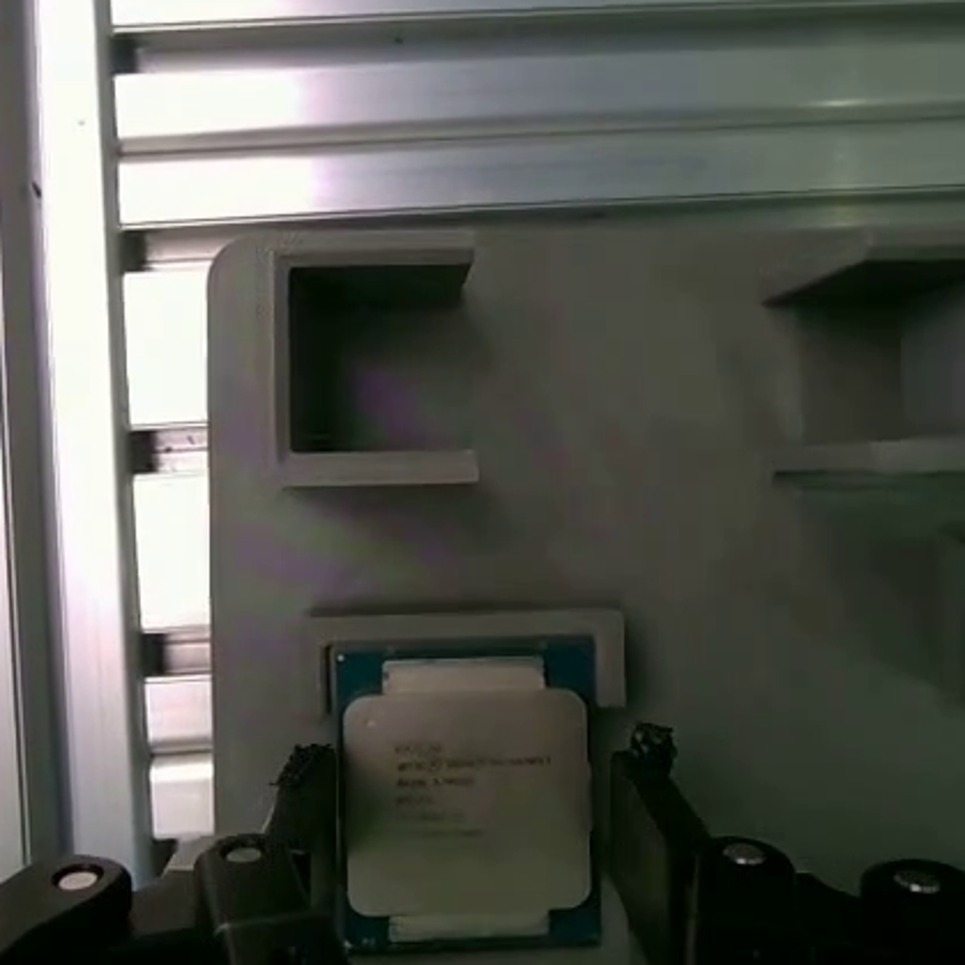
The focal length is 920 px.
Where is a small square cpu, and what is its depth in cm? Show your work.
Pixel: (464, 747)
Opposite edges: (344, 799), (591, 793)
Apparent size = sqrt((591 - 344)^2 + (799 - 793)^2) = 247 px
Physical size ≈ 4.3 cm
Depth = focal length * physical size / apparent size = 920 * 4.3 / 247 = 16.0 cm
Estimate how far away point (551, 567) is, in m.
0.176
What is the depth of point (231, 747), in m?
0.172
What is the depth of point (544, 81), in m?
0.185
